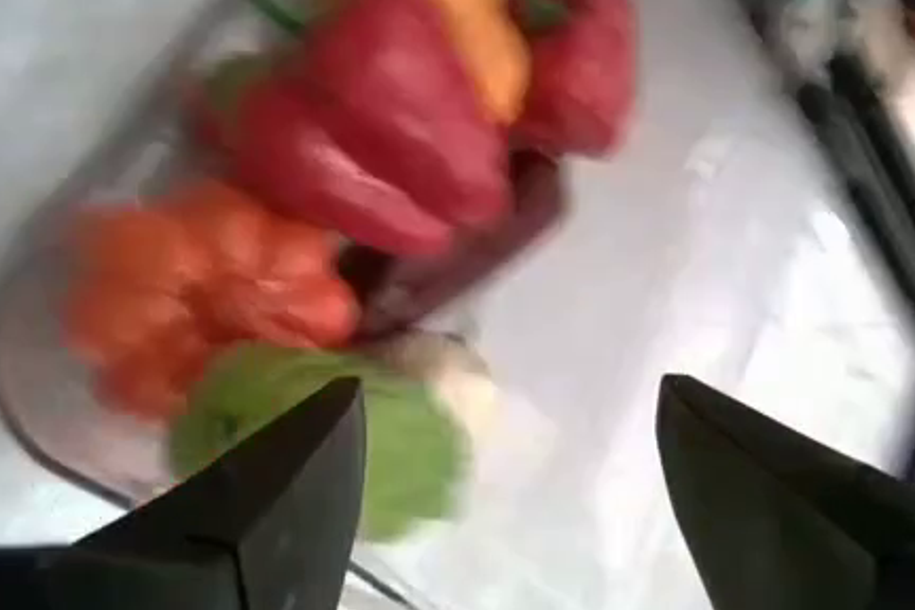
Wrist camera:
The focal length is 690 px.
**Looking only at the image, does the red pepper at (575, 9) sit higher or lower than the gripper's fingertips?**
In the image, the red pepper at (575, 9) appears higher than the gripper's fingertips.

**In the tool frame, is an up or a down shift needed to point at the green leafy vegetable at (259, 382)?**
The gripper should go down.

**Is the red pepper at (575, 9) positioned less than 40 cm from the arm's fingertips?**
Yes.

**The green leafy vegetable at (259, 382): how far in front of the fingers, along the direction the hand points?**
5.7 cm in the pointing direction.

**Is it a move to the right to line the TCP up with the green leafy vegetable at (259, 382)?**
No.

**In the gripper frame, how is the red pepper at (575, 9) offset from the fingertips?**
The gripper should go 4.1 cm to the right, 6.6 cm up and 21.3 cm forward.

